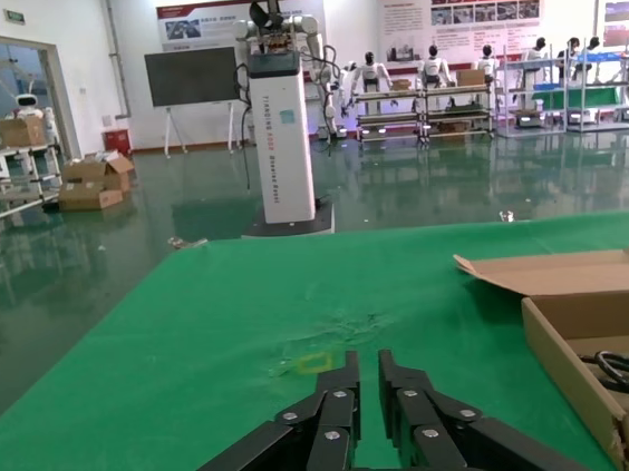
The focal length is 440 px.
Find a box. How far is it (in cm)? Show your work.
Pixel: (21, 131)
Edge pixels: (20, 118), (22, 146)
Span in the image = √((22 - 20)² + (146 - 118)²) = 28 px
Real span ≈ 27.7 cm
Distance from the camera = focal length × real span / span in the image = 440 × 27.7 / 28 = 435.3 cm
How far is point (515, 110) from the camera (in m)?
5.87
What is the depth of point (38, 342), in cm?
215.4
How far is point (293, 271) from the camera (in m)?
0.73
